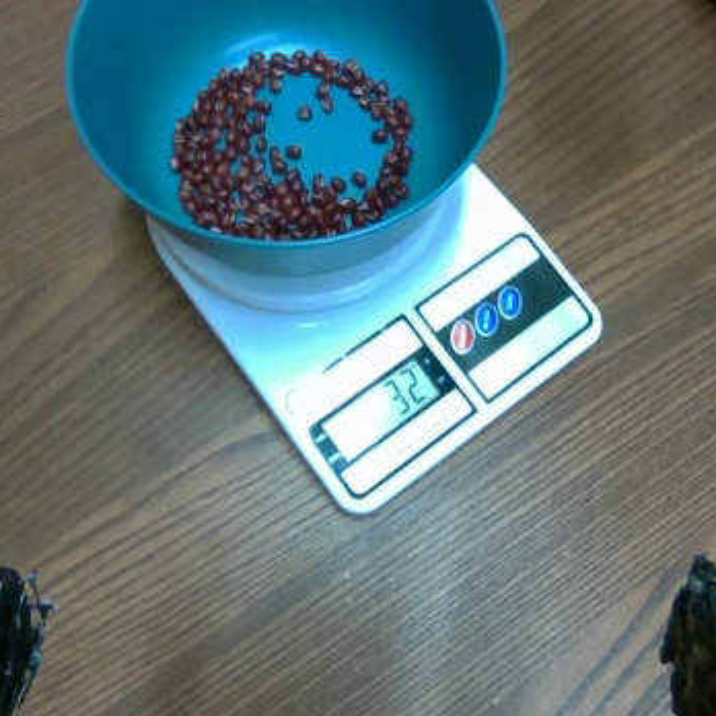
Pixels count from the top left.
Input: Lateral offset, tool tip to the smooth blue plastic bowl seen at (153, 48), in inches? Reply in plain English.
Output: Relative to the jaws, the side-to-side position of the smooth blue plastic bowl seen at (153, 48) is 3.6 inches left.
Input: Would a move to the left bring the gripper in line with the scale seen at (394, 348)?
Output: Nope.
Input: Is the smooth blue plastic bowl seen at (153, 48) still farther away than 5 inches along the line the tool tip is pointing?
Output: Yep.
